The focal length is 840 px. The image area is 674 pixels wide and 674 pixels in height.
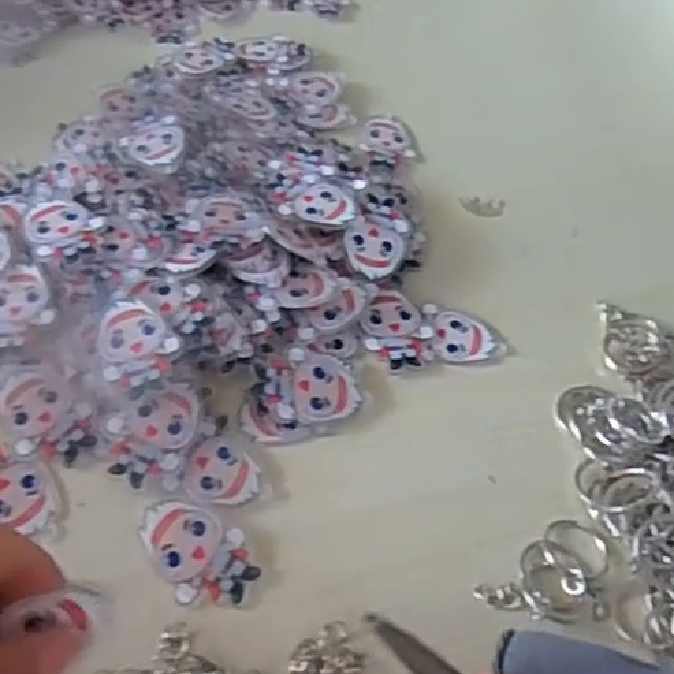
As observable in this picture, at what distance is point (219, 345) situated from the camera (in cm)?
34.4

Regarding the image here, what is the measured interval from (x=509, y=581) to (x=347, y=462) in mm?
72

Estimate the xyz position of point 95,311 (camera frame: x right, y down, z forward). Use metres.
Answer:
(-0.102, -0.011, 0.351)

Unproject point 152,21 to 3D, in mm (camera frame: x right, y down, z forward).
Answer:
(-114, -194, 496)

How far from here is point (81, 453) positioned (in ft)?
1.06

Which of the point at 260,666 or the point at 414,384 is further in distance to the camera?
the point at 414,384

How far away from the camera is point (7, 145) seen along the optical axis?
1.368ft

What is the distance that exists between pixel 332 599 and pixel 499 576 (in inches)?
2.40

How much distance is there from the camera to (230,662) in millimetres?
285

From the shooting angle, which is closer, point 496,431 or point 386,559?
point 386,559

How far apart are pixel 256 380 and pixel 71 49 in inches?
9.81

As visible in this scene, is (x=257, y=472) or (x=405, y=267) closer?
(x=257, y=472)

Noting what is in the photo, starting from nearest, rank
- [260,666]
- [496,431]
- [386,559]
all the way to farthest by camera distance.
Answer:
[260,666] → [386,559] → [496,431]

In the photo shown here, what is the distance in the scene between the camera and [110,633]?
11.24 inches

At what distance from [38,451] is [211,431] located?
0.07 metres

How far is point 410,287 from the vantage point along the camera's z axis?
0.39 meters

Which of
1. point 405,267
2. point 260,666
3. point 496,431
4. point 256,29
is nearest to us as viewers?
point 260,666

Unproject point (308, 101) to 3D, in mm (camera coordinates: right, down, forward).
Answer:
(-16, -132, 460)

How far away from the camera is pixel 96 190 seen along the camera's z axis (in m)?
0.40

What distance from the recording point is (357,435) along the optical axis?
13.50 inches

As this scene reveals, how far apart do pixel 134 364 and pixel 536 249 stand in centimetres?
20.5

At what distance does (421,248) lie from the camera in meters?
0.40

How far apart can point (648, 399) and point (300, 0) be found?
33.6cm
